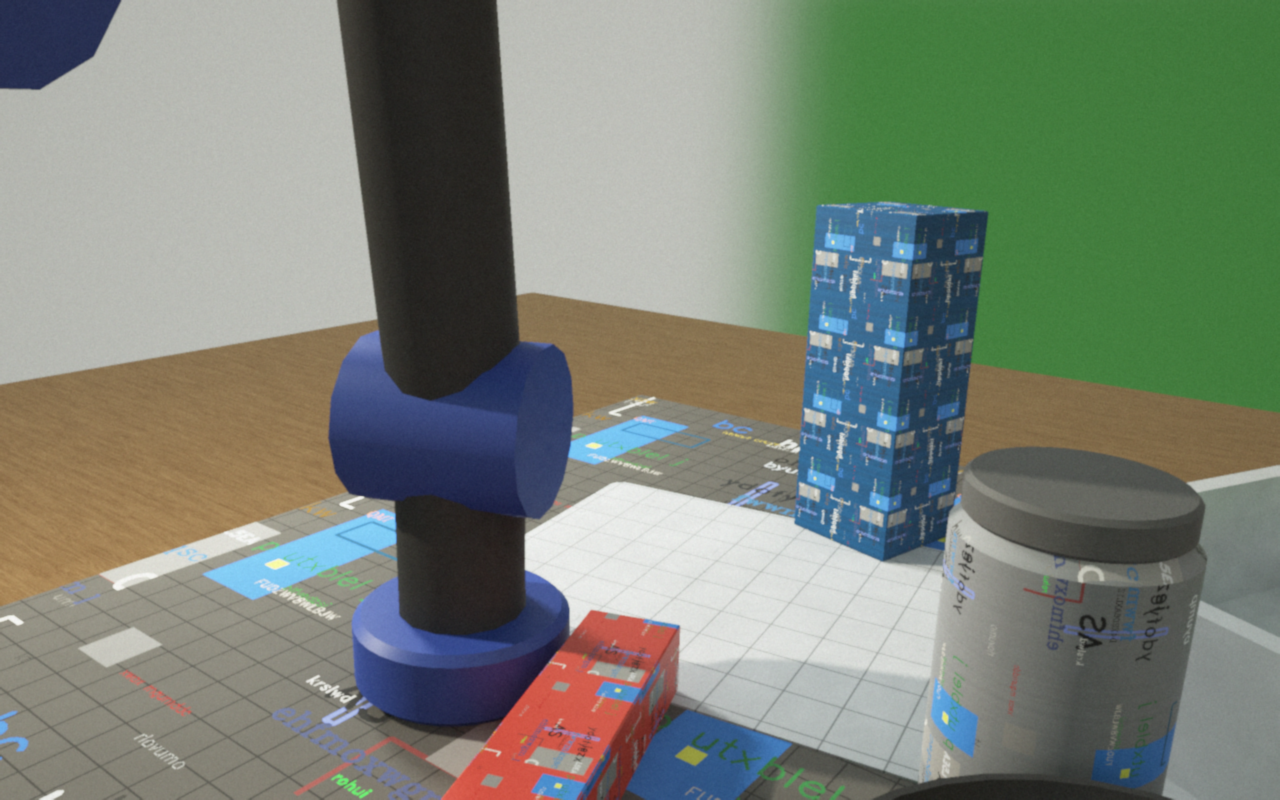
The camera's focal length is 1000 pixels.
Query: What is the distance between the camera and the box at pixel 887,372? (Unit: inches)
Result: Around 23.2 in
Query: delta depth the spot at pixel 1226,604 vs the jar at pixel 1064,619? (Unit: inches)
Result: Around 9.6 in
Query: Check whether the distance from the camera to the spot at pixel 1278,776 exceeds 7 in. Return a boolean.
Result: True
Query: How much more remote from the camera is the spot at pixel 548,755 than the spot at pixel 1079,550? (Unit: inches)
Result: Around 1.9 in
Query: Tell me the distance between the spot at pixel 548,755 and the box at pixel 887,372. (Unit: inches)
Result: Around 12.7 in
Query: I want to know how far the spot at pixel 724,333 is from the jar at pixel 1064,619. (Unit: inches)
Result: Around 209.2 in
